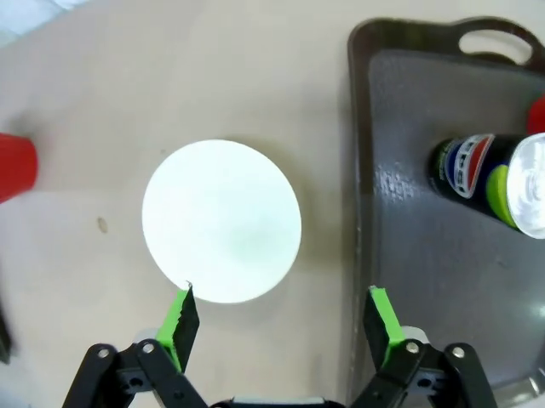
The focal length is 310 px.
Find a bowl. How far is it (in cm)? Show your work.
Location: (222, 221)
Opposite edges: (162, 162), (280, 280)
Span in the image = √((280 − 162)² + (280 − 162)²) = 167 px
Real span ≈ 11.5 cm
Distance from the camera = focal length × real span ÷ span in the image = 310 × 11.5 ÷ 167 = 21.3 cm
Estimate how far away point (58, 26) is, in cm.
24.1
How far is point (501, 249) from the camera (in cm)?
23.1
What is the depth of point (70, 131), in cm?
26.0
